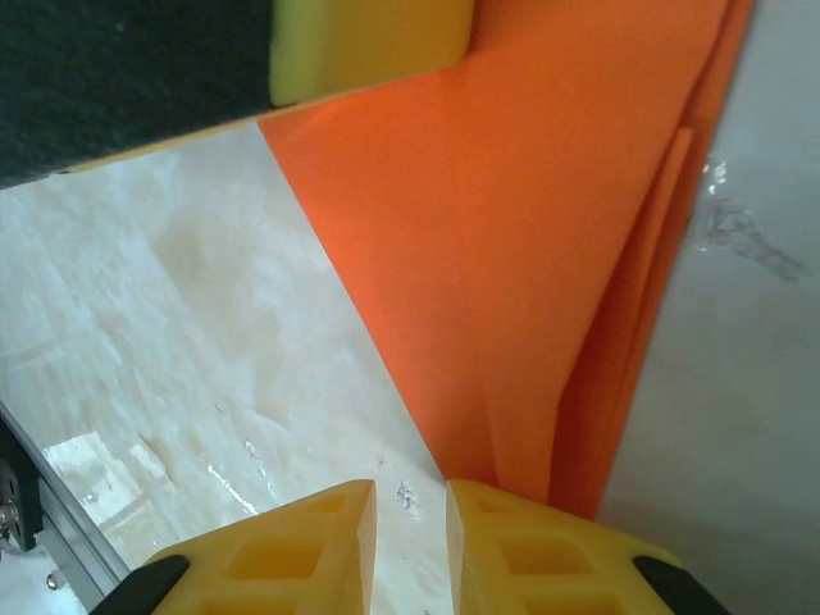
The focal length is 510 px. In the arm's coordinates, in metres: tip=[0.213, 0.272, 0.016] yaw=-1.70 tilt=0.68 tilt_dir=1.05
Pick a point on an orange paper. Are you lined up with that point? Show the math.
Orange paper: pixel (496, 201)
Spot straight below the gripper: (438, 484)
Gap right in the image ≈ 0.013 m
Gap up in the image ≈ 0.055 m
Image right, in the arm's axes = (cos(yaw), sin(yaw)) = (cos(-1.70), sin(-1.70)) = (-0.129, -0.992)
Image up, in the arm's axes = (-sin(yaw), cos(yaw)) = (0.992, -0.129)
Move = gap right × image right + gap up × image up = 0.013 × (-0.129, -0.992) + 0.055 × (0.992, -0.129) = (0.053, -0.020) m
Goal = tip + move = (0.213, 0.272) + (0.053, -0.020) = (0.266, 0.252) m
Length of the move = √(0.053² + (-0.020)²) = 0.057 m
Lined up (within 0.02 m)? 0.057 ≥ 0.02, so no
